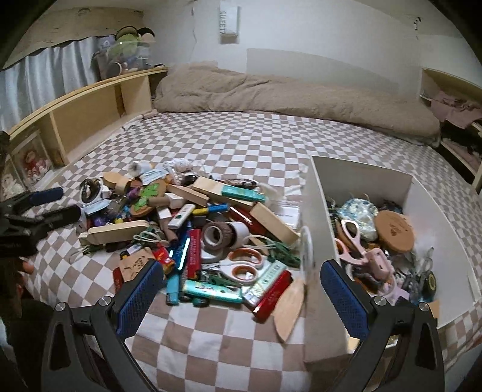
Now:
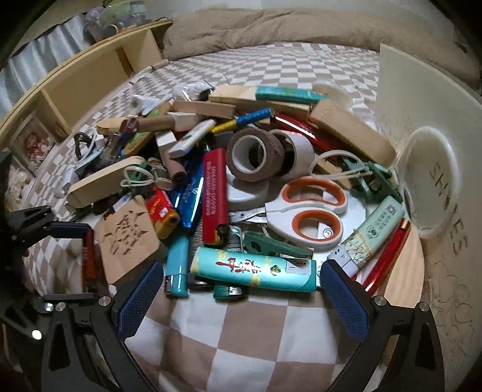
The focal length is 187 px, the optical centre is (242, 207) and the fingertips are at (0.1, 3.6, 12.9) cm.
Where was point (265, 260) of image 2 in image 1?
[218, 287]
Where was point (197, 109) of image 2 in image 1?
[184, 194]
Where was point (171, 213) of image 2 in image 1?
[172, 261]
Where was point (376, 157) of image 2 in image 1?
[282, 238]
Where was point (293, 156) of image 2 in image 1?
[236, 237]
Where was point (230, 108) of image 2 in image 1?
[204, 199]
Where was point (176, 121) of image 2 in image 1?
[170, 202]
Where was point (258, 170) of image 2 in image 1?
[217, 244]
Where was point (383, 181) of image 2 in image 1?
[284, 252]
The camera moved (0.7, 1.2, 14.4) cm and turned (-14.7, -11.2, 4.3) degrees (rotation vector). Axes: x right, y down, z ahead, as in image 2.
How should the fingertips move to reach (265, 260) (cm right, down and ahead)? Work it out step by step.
Same point in image 1: (218, 287)
Lens distortion: too large to triangulate
Depth by eye ≈ 11.3 cm
Right of the camera = (x − centre x) × depth ÷ focal length = (265 − 242) × 11.3 ÷ 187 = 1.4 cm
Down from the camera = (y − centre y) × depth ÷ focal length = (260 − 207) × 11.3 ÷ 187 = 3.2 cm
Offset = (right, down, depth) − fingertips = (1.4, 3.2, 11.3) − (0.1, 3.6, 12.9) = (1.3, -0.4, -1.6) cm
Would closing now pinch that exact spot? yes
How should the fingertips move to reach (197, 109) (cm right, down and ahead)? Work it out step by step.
Same point in image 1: (184, 194)
Lens distortion: too large to triangulate
Depth by eye ≈ 19.6 cm
Right of the camera ≈ -5.4 cm
Down from the camera ≈ -11.8 cm
Offset = (right, down, depth) − fingertips = (-5.4, -11.8, 19.6) − (0.1, 3.6, 12.9) = (-5.5, -15.4, 6.7) cm
Would closing now pinch that exact spot? no
